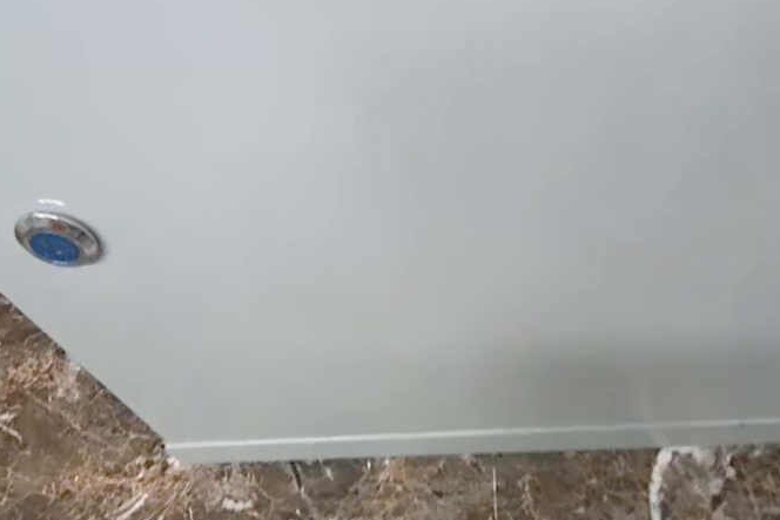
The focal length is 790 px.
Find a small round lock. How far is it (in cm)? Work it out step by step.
Location: (59, 237)
Edges: (19, 219), (97, 258)
Apparent span = √((97 − 19)² + (258 − 219)²) = 87 px
Physical span ≈ 2.6 cm
Distance = focal length × physical span / apparent span = 790 × 2.6 / 87 = 23.6 cm
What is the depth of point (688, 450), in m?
0.330
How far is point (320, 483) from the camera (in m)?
0.373
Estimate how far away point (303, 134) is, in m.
0.208
